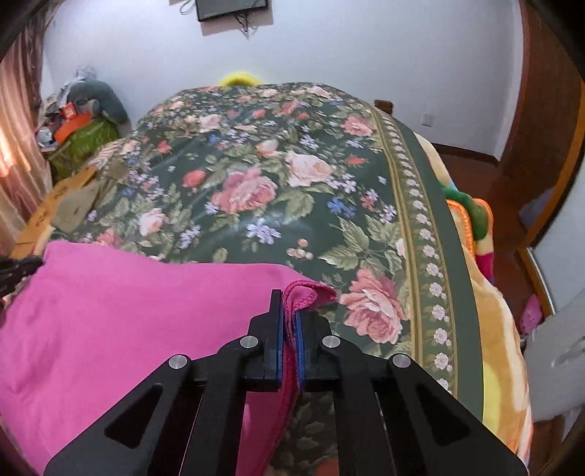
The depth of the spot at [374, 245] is 18 centimetres.
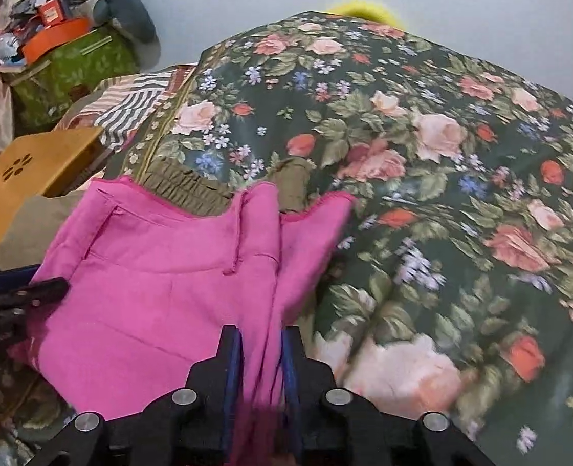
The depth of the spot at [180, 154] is 30 centimetres.
